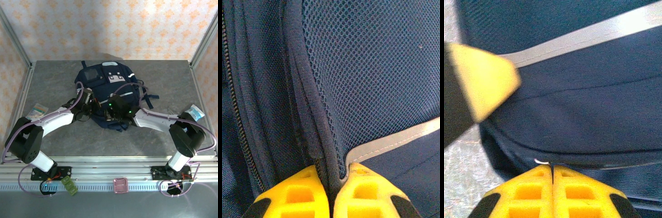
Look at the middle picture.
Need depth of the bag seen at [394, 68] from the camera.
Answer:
around 3.9 in
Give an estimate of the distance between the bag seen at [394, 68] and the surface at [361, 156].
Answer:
around 2.1 in
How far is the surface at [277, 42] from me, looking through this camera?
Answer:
around 3.3 in
